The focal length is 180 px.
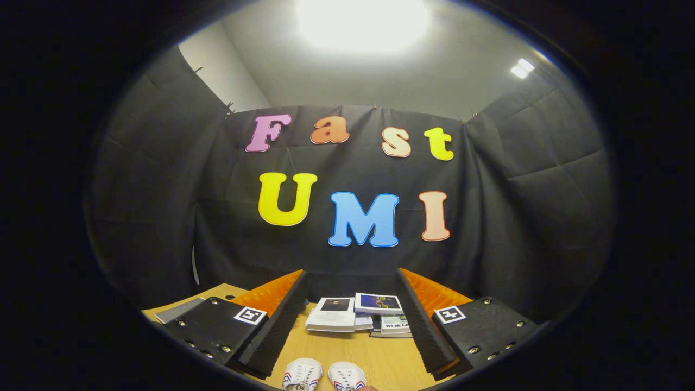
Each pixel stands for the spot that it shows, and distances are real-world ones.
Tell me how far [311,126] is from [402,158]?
0.600m

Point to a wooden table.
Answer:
(374, 353)

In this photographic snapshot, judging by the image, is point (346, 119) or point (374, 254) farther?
point (346, 119)

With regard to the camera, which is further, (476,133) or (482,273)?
(476,133)

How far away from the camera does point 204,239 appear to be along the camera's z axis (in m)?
0.805

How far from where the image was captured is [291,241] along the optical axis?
0.867 meters

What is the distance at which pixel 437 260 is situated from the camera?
2.758 ft

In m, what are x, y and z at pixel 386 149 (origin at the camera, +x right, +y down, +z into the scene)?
(0.195, -0.348, 0.968)

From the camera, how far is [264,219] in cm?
87.4

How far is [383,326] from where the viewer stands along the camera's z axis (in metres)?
0.448

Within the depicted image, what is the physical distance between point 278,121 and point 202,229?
3.137ft

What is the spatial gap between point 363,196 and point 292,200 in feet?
1.235

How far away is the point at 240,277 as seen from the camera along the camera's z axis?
78.9cm

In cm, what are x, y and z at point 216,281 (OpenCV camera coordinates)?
(-83.8, 55.7, 75.5)

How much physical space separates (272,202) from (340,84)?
1.930 metres

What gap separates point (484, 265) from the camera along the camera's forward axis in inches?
25.48

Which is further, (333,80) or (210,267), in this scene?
(333,80)

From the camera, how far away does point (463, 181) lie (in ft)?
2.879
